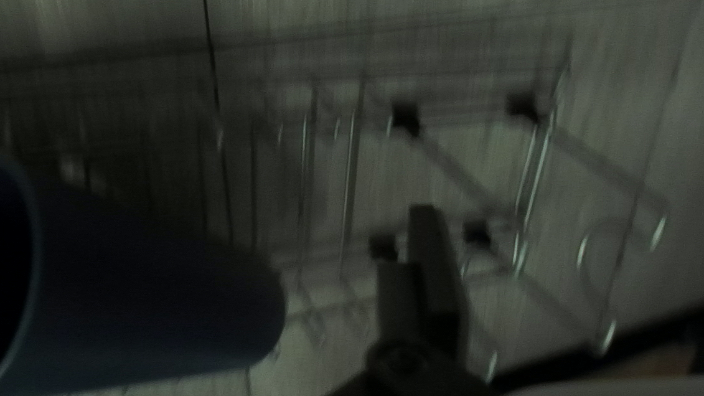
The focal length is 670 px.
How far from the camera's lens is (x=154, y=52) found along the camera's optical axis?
0.310 meters

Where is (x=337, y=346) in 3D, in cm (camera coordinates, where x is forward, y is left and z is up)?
(45.6, 1.0, -10.2)

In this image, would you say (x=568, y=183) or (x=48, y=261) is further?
(x=568, y=183)

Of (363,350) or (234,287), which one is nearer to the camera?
(234,287)

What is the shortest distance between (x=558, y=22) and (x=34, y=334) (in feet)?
1.043

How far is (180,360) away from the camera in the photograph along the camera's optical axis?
0.273 metres

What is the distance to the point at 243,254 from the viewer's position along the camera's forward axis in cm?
32.7

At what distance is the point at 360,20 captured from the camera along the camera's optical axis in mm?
342

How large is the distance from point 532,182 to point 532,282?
3.67 inches

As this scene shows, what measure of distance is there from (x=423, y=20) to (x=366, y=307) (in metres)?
0.191

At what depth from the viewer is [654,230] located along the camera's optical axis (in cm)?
53.1

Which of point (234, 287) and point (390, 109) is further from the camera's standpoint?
point (390, 109)

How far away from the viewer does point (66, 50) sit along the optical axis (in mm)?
295

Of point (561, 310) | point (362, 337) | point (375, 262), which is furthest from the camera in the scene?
point (561, 310)

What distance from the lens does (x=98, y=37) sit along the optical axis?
0.298 m

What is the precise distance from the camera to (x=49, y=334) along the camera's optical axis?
208 millimetres

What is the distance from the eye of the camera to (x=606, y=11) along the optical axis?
0.400m

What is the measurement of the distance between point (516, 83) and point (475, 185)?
2.70 inches

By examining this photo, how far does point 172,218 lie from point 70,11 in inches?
4.49

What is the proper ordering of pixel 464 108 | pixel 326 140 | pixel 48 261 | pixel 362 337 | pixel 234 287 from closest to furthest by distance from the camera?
pixel 48 261, pixel 234 287, pixel 326 140, pixel 464 108, pixel 362 337

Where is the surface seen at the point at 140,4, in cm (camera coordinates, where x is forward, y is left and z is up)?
(29.8, 9.2, 8.4)

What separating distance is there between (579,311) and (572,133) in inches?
7.06

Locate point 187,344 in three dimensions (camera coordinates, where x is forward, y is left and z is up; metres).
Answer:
(0.270, 0.067, -0.059)
